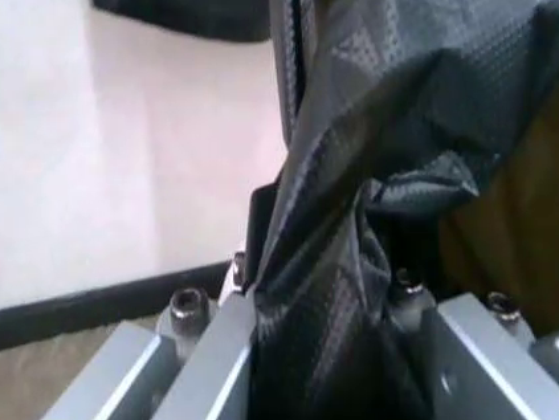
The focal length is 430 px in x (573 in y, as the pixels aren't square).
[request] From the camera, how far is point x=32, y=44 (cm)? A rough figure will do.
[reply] ~34cm
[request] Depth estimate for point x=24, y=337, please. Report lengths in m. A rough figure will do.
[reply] ~0.51m
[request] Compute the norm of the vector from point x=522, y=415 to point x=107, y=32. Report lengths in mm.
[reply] ~375mm
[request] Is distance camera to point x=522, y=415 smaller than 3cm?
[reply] nope
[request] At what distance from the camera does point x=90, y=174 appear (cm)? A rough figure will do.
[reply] ~43cm
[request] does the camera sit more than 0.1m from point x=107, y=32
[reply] yep
